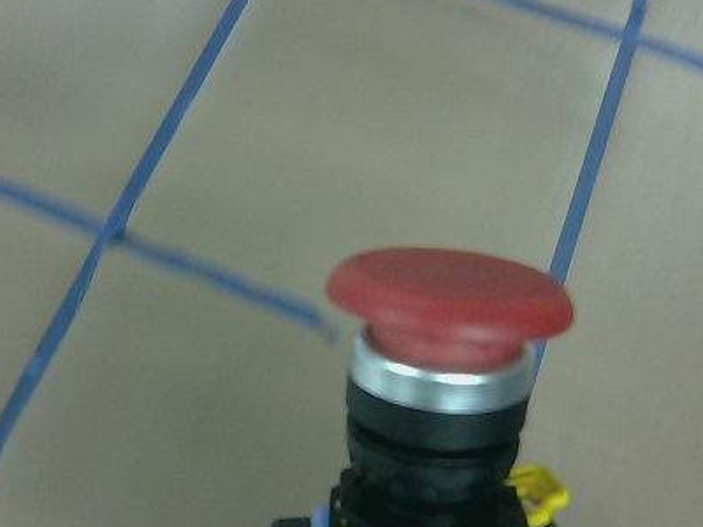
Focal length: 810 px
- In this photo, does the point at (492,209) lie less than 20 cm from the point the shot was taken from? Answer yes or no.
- no
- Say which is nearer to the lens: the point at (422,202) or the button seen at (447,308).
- the button seen at (447,308)
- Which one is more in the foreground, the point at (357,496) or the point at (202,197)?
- the point at (357,496)
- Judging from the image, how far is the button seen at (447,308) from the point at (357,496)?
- 4.0 cm
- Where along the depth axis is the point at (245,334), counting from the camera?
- 43.2 cm
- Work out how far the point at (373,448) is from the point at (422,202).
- 34.3 cm
